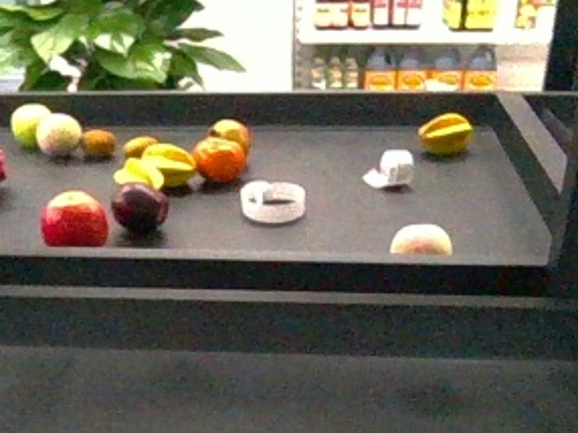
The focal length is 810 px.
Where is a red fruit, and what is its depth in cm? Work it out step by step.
Location: (73, 217)
Opposite edges: (41, 218), (106, 218)
Apparent size = 106 - 41 = 65 px
Physical size ≈ 8.8 cm
Depth = focal length * physical size / apparent size = 810 * 8.8 / 65 = 109.7 cm
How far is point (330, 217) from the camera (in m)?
1.23
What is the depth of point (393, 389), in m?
0.85
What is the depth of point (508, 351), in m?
0.89
